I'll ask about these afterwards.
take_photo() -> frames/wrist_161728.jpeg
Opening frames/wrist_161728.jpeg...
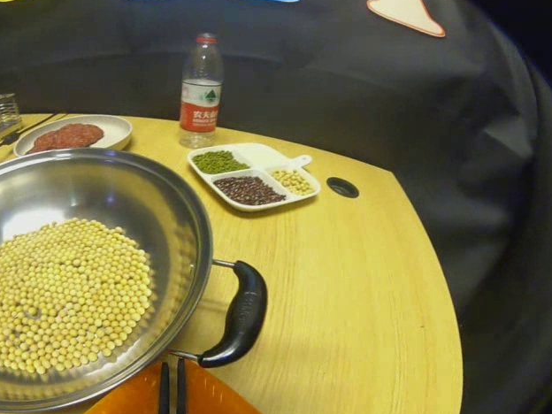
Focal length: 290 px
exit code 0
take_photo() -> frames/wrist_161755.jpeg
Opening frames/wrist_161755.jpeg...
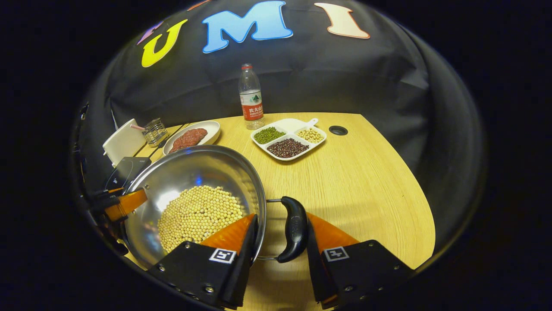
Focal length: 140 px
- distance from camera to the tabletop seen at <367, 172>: 9 inches
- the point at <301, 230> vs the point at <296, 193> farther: The point at <296, 193>
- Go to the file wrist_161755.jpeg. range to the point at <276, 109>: 20 inches
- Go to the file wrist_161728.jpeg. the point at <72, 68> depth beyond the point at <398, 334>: 8 inches
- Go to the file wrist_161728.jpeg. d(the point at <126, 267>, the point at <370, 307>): 9 inches
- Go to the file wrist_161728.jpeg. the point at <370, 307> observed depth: 10 inches
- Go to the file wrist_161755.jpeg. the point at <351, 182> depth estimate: 9 inches
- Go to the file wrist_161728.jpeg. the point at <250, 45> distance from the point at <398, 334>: 22 inches
